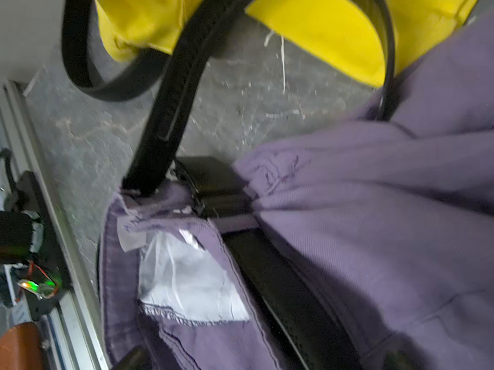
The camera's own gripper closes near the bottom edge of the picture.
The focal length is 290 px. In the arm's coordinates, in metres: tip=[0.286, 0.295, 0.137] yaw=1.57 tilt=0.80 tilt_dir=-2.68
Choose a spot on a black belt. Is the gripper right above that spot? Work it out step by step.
Black belt: at (313, 346)
Going straight down, the gripper lands at: (319, 330)
Error right in the picture ≈ -0.002 m
Error up in the picture ≈ -0.006 m
Picture right, in the arm's axes = (cos(yaw), sin(yaw)) = (cos(1.57), sin(1.57)) = (0.001, 1.000)
Picture up, in the arm's axes = (-sin(yaw), cos(yaw)) = (-1.000, 0.001)
Move = error right * picture right + error up * picture up = -0.002 * (0.001, 1.000) + (-0.006) * (-1.000, 0.001) = (0.006, -0.002) m
Goal = tip + move = (0.286, 0.295) + (0.006, -0.002) = (0.292, 0.293) m
Length of the move = sqrt(0.006^2 + (-0.002)^2) = 0.006 m
Lined up (within 0.02 m)? 0.006 < 0.02, so yes
